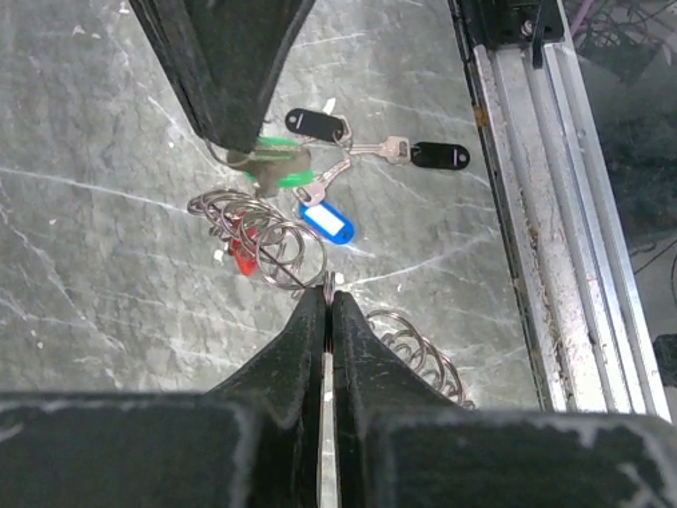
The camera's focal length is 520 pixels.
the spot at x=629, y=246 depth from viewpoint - 0.422 metres
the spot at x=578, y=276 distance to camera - 0.420 metres
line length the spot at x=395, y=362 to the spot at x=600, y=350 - 0.372 metres
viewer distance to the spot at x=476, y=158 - 0.428 metres
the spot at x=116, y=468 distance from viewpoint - 0.032 metres
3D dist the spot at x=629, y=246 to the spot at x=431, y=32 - 0.243 metres
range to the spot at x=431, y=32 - 0.447 metres
